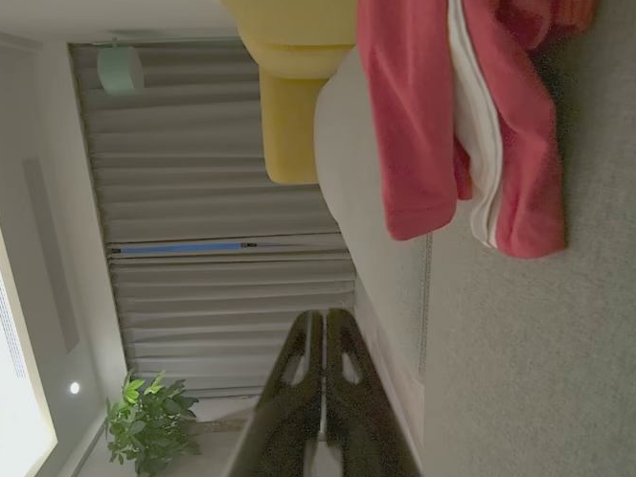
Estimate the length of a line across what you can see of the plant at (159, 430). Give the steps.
Physical span ~ 62.0 cm
Edge pixels: (106, 432), (193, 429)
Apparent span = sqrt((193 - 106)**2 + (432 - 429)**2) = 87 px
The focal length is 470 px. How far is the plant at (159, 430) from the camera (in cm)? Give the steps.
Depth = focal length * physical span / apparent span = 470 * 62.0 / 87 = 334.9 cm
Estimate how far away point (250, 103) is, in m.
3.483
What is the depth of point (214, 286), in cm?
397.8
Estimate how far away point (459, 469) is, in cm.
32.5
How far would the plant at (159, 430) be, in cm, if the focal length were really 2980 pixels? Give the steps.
Depth = focal length * physical span / apparent span = 2980 * 62.0 / 87 = 2123.7 cm
